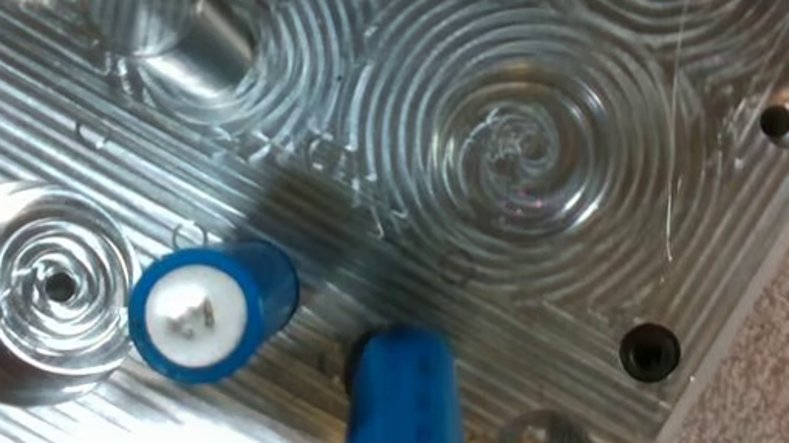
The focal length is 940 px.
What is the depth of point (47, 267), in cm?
17.3
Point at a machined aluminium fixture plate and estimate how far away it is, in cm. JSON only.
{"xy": [492, 47], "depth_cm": 16.7}
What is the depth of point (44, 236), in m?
0.172
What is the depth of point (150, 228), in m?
0.171
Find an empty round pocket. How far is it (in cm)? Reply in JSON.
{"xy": [25, 287], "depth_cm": 17.4}
